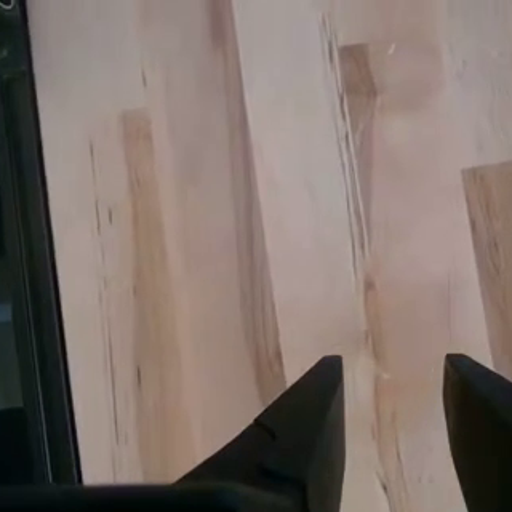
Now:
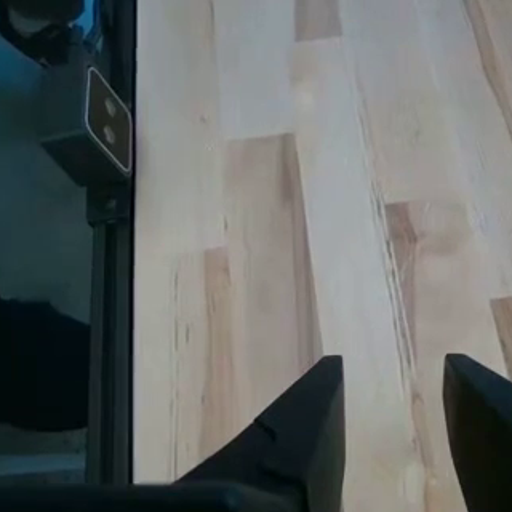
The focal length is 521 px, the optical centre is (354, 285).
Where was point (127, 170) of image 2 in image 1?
[9, 7]
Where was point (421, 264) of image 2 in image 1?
[381, 126]
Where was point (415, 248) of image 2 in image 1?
[374, 105]
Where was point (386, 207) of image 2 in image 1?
[340, 50]
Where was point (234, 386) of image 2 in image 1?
[167, 274]
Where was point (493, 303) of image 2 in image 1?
[465, 174]
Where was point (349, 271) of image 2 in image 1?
[294, 135]
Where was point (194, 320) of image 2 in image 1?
[116, 199]
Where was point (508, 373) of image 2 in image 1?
[475, 258]
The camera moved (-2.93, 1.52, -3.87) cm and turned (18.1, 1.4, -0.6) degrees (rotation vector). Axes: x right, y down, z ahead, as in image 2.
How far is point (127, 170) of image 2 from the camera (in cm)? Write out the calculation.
In image 1: (9, 7)
Lens distortion: too large to triangulate
Estimated depth ≈ 28.2 cm
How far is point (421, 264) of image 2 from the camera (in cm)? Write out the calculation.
In image 1: (381, 126)
Lens distortion: small
With the camera's turn undone = (381, 126) rotated by (-18.1, -1.4, 0.6) degrees = (368, 296)
Disparity in x = 368 − 421 = -53 px
Pixels from centre = 368 − 354 = 14 px
Depth = (focal length × move right − pixels from centre × move ahead) ÷ disparity = (521 × (-2.93) − 14 × (-3.87)) ÷ (-53) = (-1526.53 − (-54.18)) ÷ (-53) = -1472.35 ÷ (-53) = 27.8 cm
